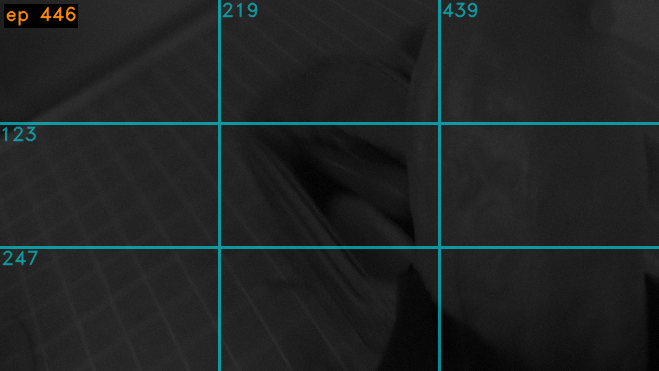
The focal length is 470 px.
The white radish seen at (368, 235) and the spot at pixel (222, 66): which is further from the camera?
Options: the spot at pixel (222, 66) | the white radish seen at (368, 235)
the spot at pixel (222, 66)
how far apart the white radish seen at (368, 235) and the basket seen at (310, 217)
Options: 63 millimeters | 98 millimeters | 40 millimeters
63 millimeters
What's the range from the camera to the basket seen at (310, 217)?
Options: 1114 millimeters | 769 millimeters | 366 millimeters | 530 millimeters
366 millimeters
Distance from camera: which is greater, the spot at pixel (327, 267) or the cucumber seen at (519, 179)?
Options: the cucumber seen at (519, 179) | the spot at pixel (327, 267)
the spot at pixel (327, 267)
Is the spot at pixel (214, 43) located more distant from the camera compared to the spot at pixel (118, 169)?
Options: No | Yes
Yes
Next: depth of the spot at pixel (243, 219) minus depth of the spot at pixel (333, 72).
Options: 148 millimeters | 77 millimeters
77 millimeters
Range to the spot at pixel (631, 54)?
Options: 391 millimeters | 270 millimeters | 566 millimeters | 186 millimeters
566 millimeters
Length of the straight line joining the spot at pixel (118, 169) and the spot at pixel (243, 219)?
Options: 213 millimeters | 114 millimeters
213 millimeters
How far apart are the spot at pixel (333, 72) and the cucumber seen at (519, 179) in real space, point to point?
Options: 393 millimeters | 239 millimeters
393 millimeters
